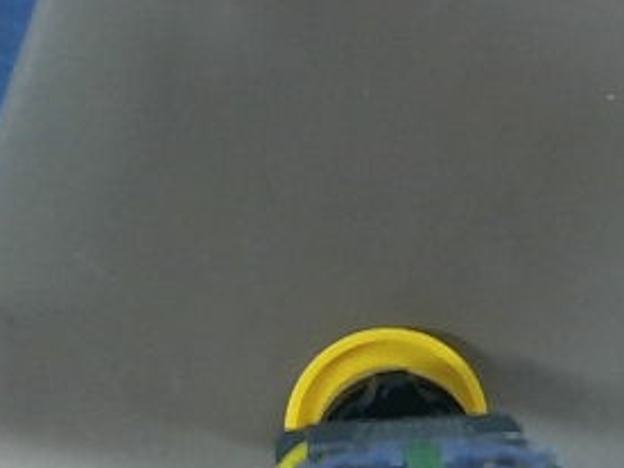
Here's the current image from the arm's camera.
Given 40 centimetres, is the surface at x=455, y=148 nearer the camera than that?
yep
Given 30 centimetres, is the surface at x=315, y=28 nearer the camera than that?
yep
Given 50 centimetres, is the surface at x=496, y=279 nearer the camera than that?
yep
Given 9 centimetres, is the surface at x=134, y=12 nearer the camera than that?
nope
Given 8 centimetres, is the surface at x=518, y=78 nearer the camera than that?
nope
Given 10 centimetres, is the surface at x=541, y=127 nearer the camera than that?
nope
how far is the surface at x=518, y=78 from the surface at x=134, y=12 in real life
Answer in a sentence.
I'd say 7.6 centimetres.
Compute the depth of the surface at x=62, y=243 in camera coordinates. Tell me briefly.
Somewhere near 20.7 centimetres.
